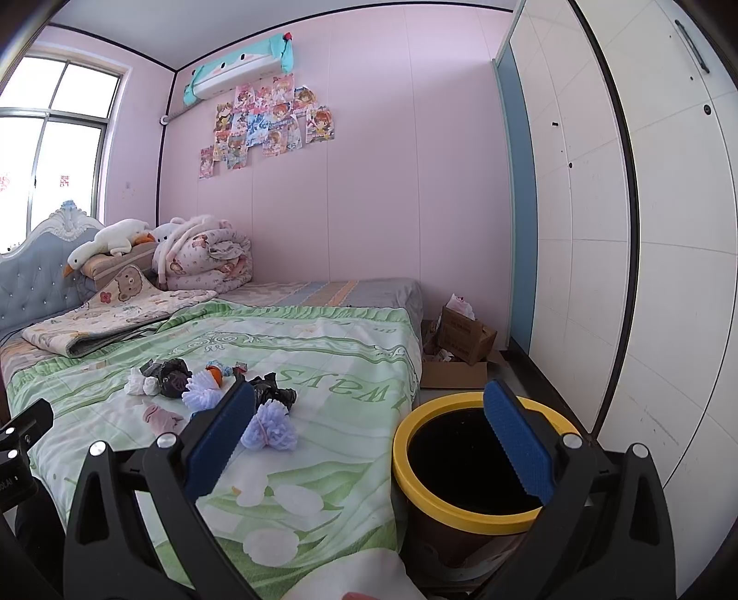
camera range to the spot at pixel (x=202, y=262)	1.45m
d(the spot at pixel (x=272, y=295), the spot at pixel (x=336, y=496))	1.34m
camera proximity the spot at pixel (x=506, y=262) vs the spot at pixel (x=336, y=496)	the spot at pixel (x=336, y=496)
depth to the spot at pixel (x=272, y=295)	1.46m
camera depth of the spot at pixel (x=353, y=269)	1.87m
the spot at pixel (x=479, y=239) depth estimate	1.68m
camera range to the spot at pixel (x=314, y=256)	1.89m
